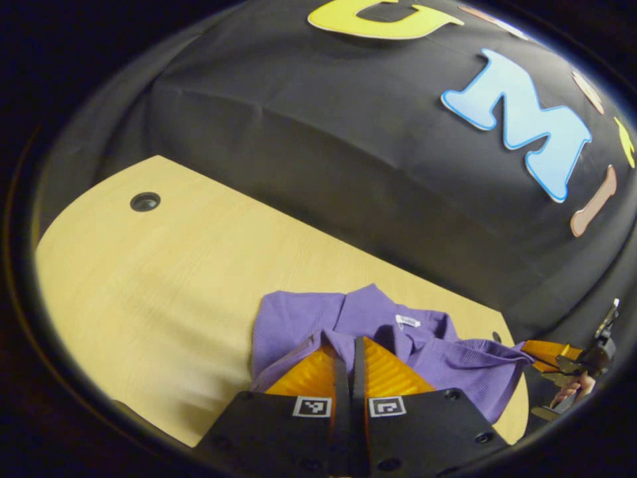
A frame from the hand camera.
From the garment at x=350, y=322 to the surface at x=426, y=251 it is 29.2 centimeters.
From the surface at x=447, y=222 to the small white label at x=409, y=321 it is 25.3 centimeters.
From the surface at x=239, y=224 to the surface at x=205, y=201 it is 9.5 centimeters.
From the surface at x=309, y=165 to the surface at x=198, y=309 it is 34.9 centimeters.
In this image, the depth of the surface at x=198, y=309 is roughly 20.8 centimeters.
